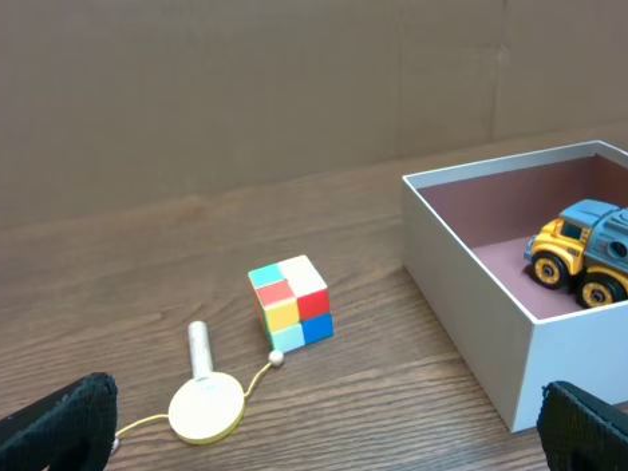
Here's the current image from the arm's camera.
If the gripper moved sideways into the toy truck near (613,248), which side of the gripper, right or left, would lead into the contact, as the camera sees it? right
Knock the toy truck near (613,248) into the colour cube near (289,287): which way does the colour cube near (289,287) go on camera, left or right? left
